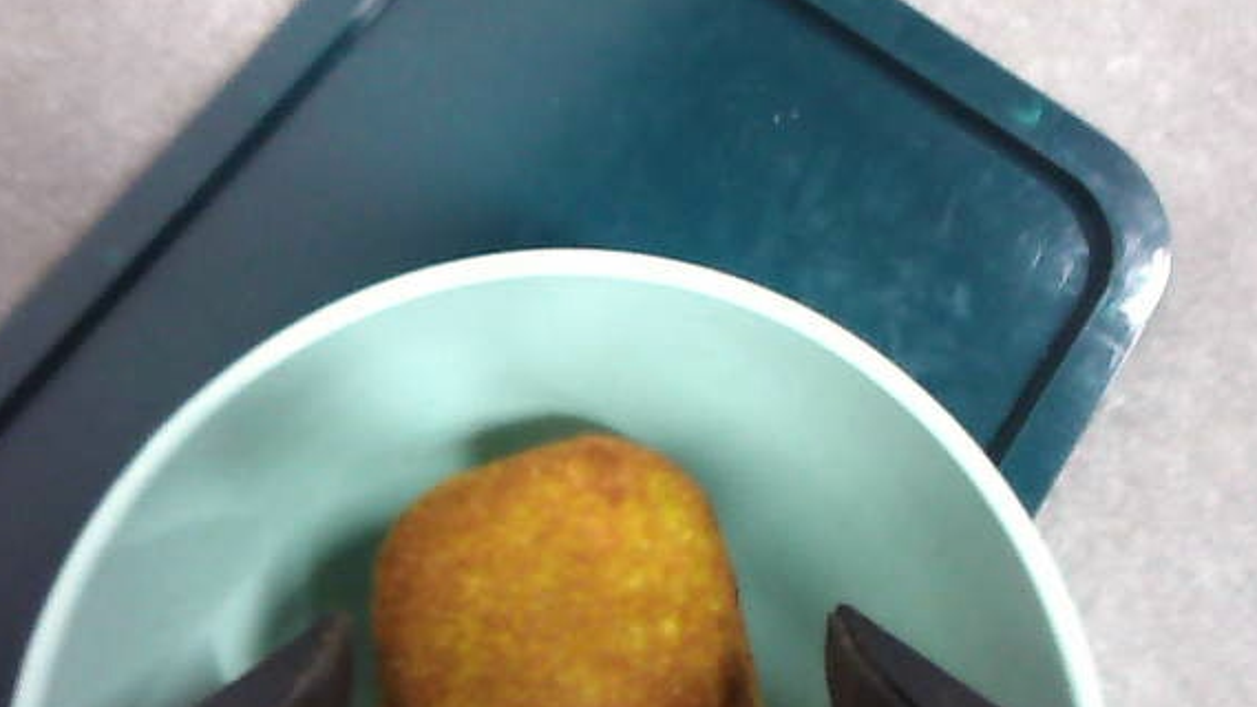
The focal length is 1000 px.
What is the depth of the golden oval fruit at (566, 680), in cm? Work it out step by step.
True size: about 4.9 cm
Edge pixels: (378, 680), (758, 680)
Apparent size = 758 - 378 = 380 px
Distance = focal length * true size / apparent size = 1000 * 4.9 / 380 = 12.9 cm
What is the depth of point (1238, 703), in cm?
17.7
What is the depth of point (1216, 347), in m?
0.194
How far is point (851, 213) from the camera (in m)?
0.191
